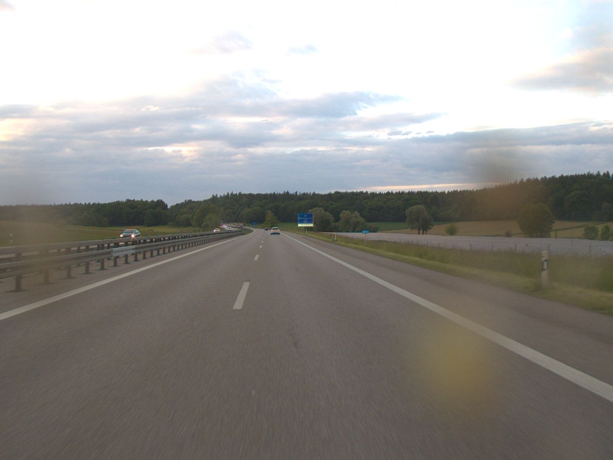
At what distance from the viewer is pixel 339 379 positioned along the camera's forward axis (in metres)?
6.62

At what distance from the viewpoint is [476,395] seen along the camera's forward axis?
6051 mm

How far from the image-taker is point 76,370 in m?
7.01

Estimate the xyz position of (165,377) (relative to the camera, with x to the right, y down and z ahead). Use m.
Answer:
(-1.49, 1.48, 6.69)

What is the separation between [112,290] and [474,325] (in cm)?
925

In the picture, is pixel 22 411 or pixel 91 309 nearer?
pixel 22 411

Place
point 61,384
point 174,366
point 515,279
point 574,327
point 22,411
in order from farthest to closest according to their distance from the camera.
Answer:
point 515,279 > point 574,327 > point 174,366 > point 61,384 > point 22,411

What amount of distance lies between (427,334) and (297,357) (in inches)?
102

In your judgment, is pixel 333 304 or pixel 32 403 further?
pixel 333 304

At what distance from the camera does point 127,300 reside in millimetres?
13557

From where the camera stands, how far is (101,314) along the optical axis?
11.4 meters

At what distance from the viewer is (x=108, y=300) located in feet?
44.6

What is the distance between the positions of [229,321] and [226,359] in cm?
316

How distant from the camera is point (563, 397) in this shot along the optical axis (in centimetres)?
600

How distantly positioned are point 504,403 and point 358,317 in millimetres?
5531

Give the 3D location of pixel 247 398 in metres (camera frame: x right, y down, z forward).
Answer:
(-0.55, 1.49, 5.89)

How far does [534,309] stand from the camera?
41.5 feet

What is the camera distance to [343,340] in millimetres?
8898

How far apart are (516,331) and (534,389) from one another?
370cm

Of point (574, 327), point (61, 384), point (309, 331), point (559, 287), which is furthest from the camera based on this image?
point (559, 287)

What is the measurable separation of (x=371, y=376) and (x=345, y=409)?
4.09 ft

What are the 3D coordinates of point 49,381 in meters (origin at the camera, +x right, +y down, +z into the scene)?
(-2.61, 1.47, 6.41)

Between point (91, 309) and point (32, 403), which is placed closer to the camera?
point (32, 403)
